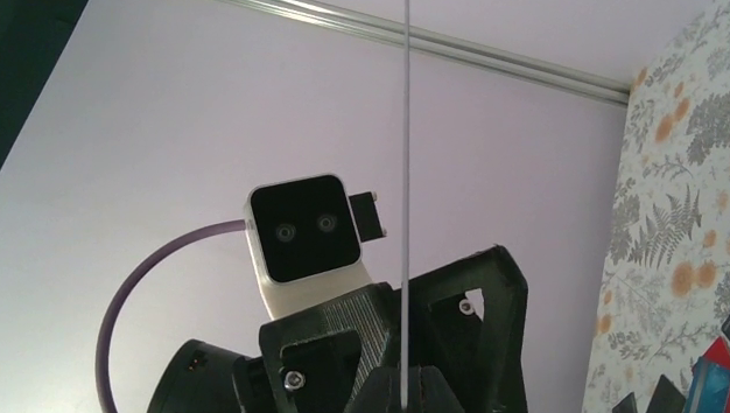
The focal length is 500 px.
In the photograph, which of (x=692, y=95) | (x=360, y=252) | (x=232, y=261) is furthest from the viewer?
(x=232, y=261)

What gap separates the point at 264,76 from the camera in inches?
33.69

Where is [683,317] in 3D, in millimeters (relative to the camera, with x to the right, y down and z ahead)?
(347, 121, 515)

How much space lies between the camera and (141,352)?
74.5cm

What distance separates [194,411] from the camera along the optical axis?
239mm

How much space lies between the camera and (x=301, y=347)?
169 mm

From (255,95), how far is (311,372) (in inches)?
29.14

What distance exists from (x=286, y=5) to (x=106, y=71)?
315mm

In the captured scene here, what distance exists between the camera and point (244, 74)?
33.74 inches

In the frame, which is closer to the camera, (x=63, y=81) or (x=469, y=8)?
(x=469, y=8)

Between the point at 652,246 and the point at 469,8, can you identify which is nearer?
the point at 652,246

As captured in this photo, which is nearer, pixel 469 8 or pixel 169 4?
pixel 469 8

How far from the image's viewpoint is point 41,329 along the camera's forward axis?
75.7 centimetres

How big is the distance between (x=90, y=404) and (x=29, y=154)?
39.7cm

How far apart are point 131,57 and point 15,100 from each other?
1061mm

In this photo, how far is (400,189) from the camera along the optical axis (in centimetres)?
81.0

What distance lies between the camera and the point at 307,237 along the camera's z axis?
21.5 centimetres

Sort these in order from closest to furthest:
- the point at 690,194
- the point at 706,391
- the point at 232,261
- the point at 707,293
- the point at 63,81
1. the point at 706,391
2. the point at 707,293
3. the point at 690,194
4. the point at 232,261
5. the point at 63,81

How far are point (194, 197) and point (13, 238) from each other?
0.270 metres

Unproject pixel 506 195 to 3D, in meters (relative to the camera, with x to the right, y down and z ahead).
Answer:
(0.235, -0.018, 0.813)

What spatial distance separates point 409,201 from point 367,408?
740mm

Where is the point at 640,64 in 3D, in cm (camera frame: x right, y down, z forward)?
(44.9, -23.1, 78.4)

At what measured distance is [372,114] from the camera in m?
0.842
